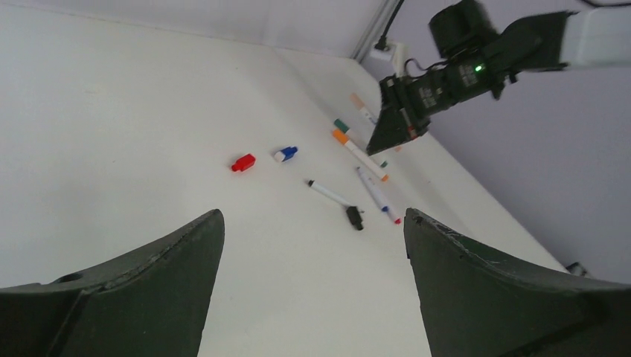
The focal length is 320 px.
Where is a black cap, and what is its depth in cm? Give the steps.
Location: (353, 215)
Opposite edges: (350, 207), (360, 229)
Apparent size = sqrt((360 - 350)**2 + (229 - 207)**2) = 24 px
Real size ~ 3.2 cm
Depth = focal length * real size / apparent size = 320 * 3.2 / 24 = 42.7 cm
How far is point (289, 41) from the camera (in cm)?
72.6
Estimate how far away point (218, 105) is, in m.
0.463
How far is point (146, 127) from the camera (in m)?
0.372
